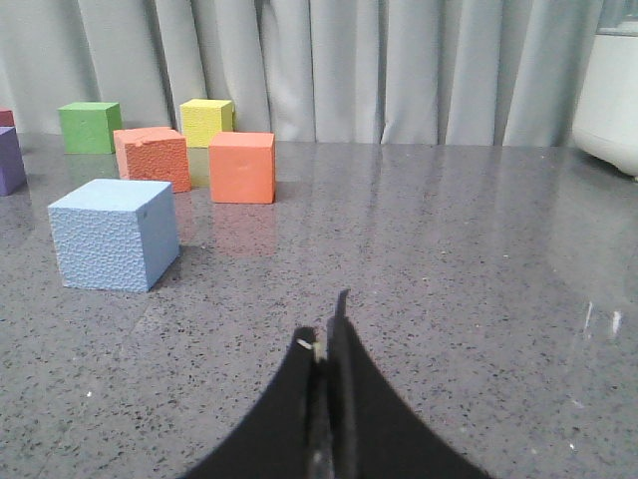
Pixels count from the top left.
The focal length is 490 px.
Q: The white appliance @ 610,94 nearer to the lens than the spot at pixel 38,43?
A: yep
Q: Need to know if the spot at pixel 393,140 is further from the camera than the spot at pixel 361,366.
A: yep
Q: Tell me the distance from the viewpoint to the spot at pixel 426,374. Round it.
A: 0.26 metres
